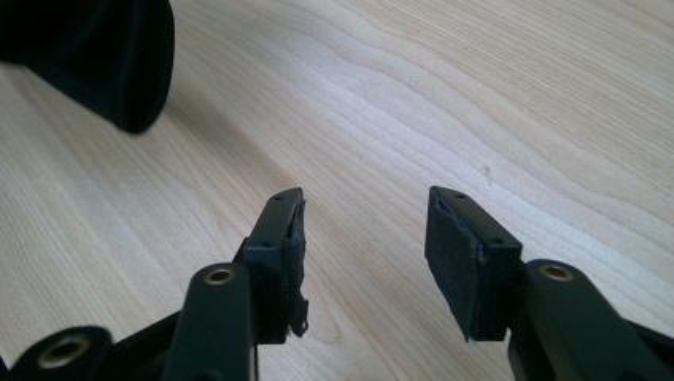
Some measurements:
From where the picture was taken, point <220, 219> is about 17 centimetres away.
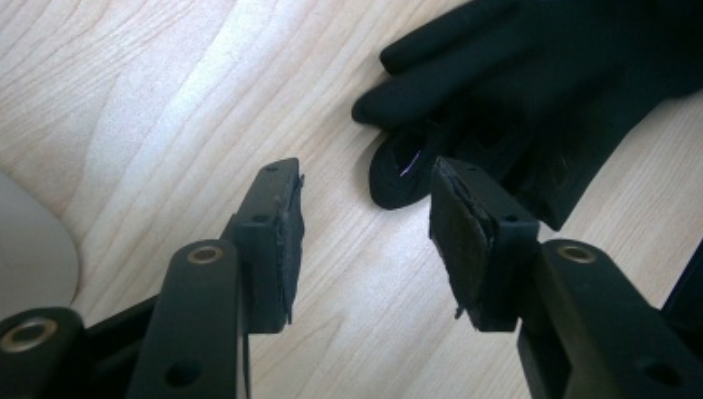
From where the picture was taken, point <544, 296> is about 7 centimetres away.
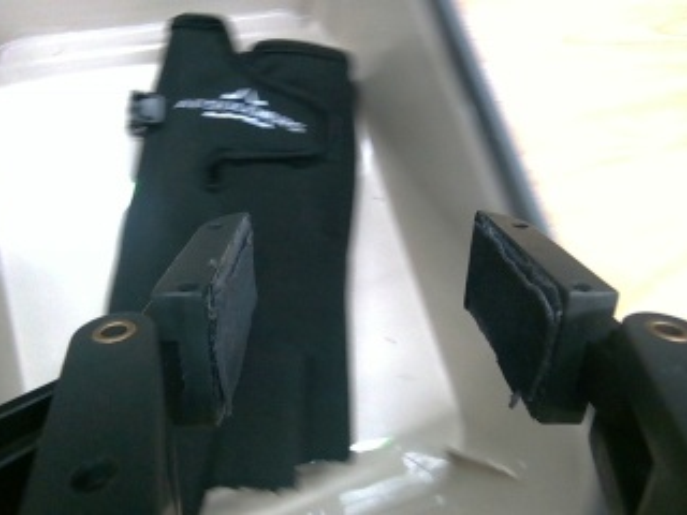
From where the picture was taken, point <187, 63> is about 21 centimetres away.
